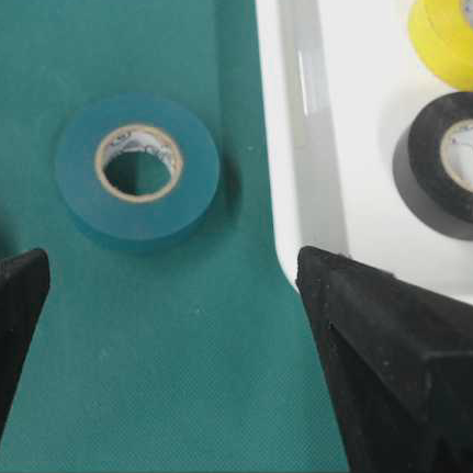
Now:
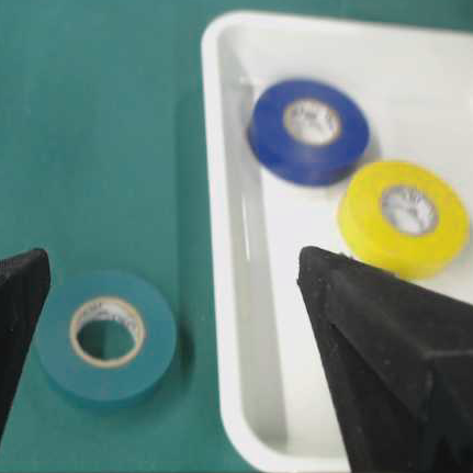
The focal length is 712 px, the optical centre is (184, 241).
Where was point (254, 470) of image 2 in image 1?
hidden
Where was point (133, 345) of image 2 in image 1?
[169, 178]
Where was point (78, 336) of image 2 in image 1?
[105, 169]
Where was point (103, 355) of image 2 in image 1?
[136, 189]
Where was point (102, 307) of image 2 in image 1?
[132, 137]
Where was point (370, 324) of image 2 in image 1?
on the gripper
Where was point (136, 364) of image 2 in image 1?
[174, 200]
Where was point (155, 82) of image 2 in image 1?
out of view
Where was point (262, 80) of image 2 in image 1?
out of view
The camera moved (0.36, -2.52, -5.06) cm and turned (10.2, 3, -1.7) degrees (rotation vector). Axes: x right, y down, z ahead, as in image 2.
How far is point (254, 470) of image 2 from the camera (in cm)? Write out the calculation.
In image 1: hidden, so can't triangulate
Estimated depth ≈ 34.7 cm
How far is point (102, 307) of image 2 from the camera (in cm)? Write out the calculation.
In image 1: (132, 137)
Lens distortion: small
With the camera's turn undone = (132, 137) rotated by (-10.2, -3, 1.7) degrees = (96, 262)
Parallax in y = 262 - 307 = -45 px
Pixels from centre = 262 - 241 = 21 px
Depth = (focal length * move down - pixels from centre * move ahead) / parallax = (712 * (-2.52) - 21 * (-5.06)) / (-45) = (-1794.24 - (-106.26)) / (-45) = -1687.98 / (-45) = 37.5 cm
